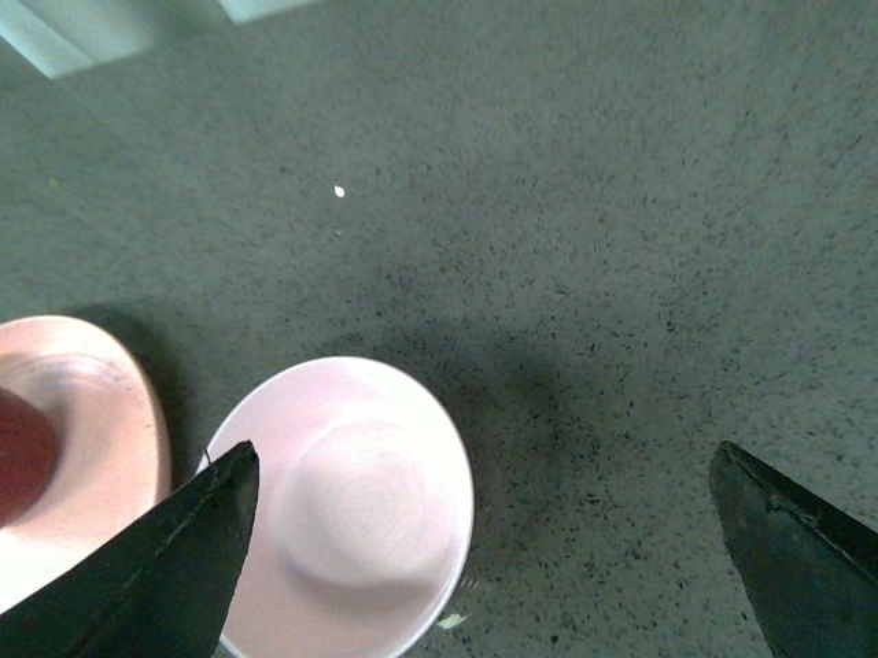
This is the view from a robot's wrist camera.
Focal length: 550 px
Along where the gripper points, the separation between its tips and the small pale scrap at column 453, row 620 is 57 mm.
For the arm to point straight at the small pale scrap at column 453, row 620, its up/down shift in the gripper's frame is 140 mm down.
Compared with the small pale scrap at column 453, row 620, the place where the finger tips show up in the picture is higher.
